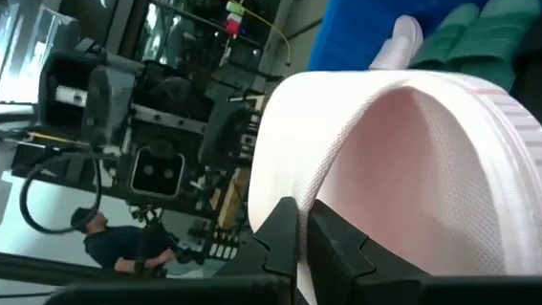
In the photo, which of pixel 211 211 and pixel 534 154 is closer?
pixel 534 154

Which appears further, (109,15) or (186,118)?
(109,15)

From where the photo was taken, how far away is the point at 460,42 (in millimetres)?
474

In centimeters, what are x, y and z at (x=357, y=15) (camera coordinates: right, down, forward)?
(18.3, -29.0, 65.6)

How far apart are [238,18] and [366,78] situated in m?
4.612

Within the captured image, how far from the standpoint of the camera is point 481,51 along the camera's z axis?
0.427 meters

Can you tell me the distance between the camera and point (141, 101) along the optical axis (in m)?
0.263

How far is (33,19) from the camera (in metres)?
3.264

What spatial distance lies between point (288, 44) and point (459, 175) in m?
4.527

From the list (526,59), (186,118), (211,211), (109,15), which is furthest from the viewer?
(109,15)

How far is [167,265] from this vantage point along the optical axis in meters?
1.810

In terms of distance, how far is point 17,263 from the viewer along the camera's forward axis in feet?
1.875

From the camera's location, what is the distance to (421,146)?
0.126m

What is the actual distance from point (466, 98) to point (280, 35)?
4.981 m

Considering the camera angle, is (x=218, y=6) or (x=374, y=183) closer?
(x=374, y=183)

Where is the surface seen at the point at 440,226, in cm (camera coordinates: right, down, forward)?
(6.8, 3.0, 12.3)

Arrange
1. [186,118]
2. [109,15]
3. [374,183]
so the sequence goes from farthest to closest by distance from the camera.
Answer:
[109,15]
[186,118]
[374,183]

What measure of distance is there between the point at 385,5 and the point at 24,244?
4.360 meters

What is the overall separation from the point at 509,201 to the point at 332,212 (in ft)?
0.184

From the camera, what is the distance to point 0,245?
343.5 centimetres

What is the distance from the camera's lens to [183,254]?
185.9 centimetres

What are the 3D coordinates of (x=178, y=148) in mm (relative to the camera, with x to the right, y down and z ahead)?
(-85, -4, 289)

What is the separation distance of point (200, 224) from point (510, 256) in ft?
6.267
